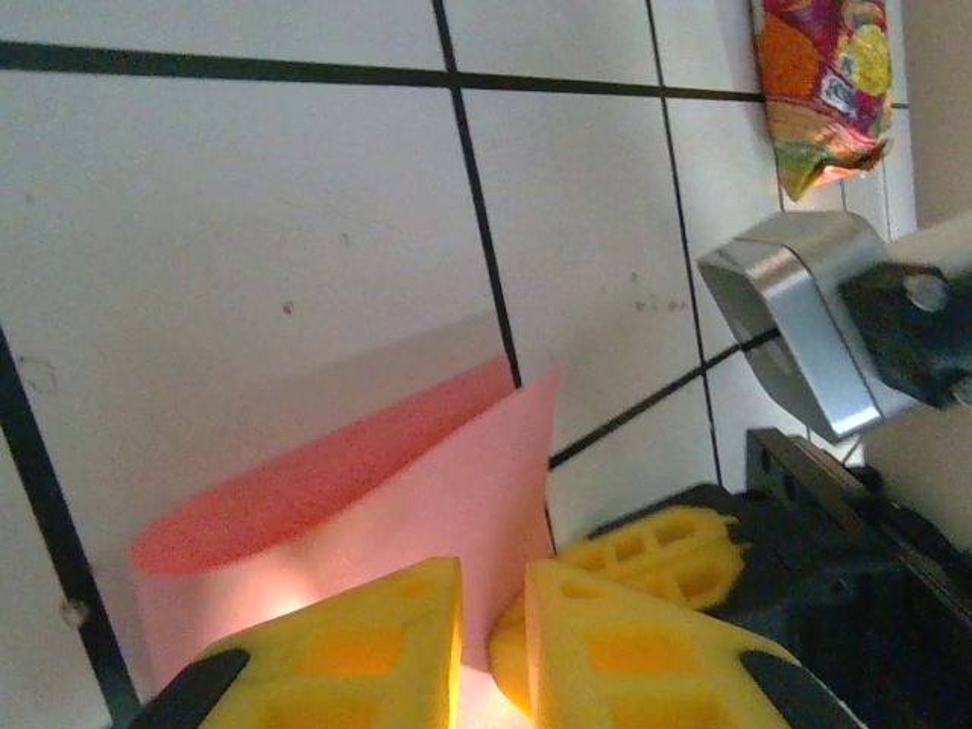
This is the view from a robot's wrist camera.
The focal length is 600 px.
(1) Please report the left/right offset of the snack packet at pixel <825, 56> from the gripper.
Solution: Right by 0.14 meters
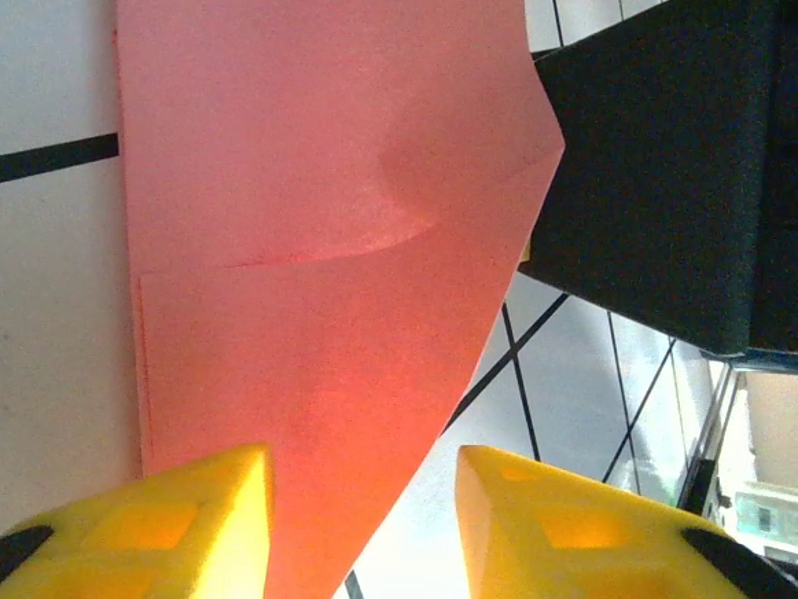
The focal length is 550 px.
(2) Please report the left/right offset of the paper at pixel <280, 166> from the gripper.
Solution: Left by 0.02 meters
